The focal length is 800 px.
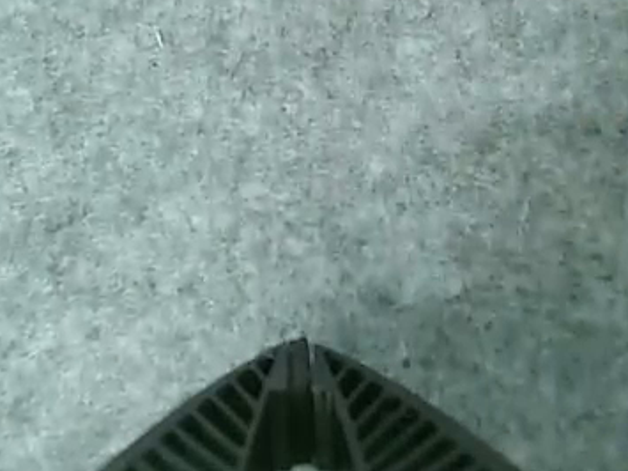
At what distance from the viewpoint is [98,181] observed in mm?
176

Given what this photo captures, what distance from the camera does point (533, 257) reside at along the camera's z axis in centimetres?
15.9

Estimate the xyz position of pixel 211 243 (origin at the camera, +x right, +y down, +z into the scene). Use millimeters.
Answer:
(-21, 2, 168)

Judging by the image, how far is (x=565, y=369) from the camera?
0.498 ft

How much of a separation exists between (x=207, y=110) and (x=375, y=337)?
62 millimetres

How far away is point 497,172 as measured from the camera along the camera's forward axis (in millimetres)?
164

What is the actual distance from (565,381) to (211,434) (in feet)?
0.250

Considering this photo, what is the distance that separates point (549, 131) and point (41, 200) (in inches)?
4.31

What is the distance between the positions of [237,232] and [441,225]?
0.139ft

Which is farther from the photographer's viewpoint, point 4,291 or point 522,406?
point 4,291

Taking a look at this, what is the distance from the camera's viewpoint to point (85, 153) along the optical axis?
0.583ft

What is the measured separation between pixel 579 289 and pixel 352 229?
0.154ft

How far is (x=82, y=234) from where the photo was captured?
17.3cm

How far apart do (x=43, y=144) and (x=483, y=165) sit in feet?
0.316

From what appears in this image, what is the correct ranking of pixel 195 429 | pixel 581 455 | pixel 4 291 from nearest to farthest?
pixel 195 429
pixel 581 455
pixel 4 291

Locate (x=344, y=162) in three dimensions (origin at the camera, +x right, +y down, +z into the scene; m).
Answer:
(0.006, -0.016, 0.169)

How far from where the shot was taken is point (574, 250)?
0.158 m

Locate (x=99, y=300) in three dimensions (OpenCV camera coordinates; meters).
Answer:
(-0.044, 0.013, 0.168)

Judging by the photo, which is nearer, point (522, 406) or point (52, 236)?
point (522, 406)

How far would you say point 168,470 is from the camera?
0.331 ft

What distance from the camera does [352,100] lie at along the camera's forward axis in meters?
0.173

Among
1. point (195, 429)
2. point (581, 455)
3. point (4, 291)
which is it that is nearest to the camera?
point (195, 429)

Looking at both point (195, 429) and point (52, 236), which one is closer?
point (195, 429)
